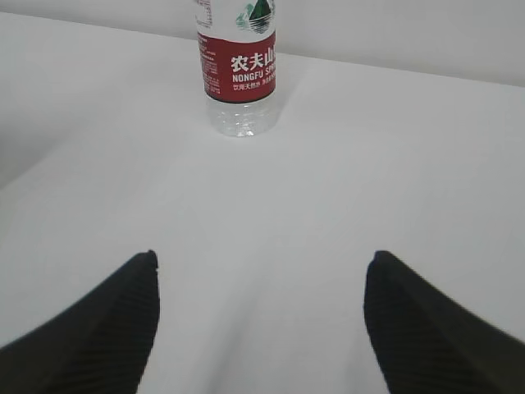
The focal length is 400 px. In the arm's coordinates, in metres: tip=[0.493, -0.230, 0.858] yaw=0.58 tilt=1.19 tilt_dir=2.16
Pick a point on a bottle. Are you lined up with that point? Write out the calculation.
Bottle: pixel (239, 74)
Spot straight below the gripper: (261, 382)
Error right in the picture ≈ -0.013 m
Error up in the picture ≈ 0.213 m
Picture right, in the arm's axes = (cos(yaw), sin(yaw)) = (cos(0.58), sin(0.58)) = (0.836, 0.548)
Picture up, in the arm's axes = (-sin(yaw), cos(yaw)) = (-0.548, 0.836)
Move = error right × picture right + error up × picture up = -0.013 × (0.836, 0.548) + 0.213 × (-0.548, 0.836) = (-0.128, 0.171) m
New position = tip + move = (0.493, -0.230) + (-0.128, 0.171) = (0.365, -0.059) m
Distance to move = √((-0.128)² + 0.171²) = 0.214 m
Lined up (within 0.02 m)? 0.214 ≥ 0.02, so no
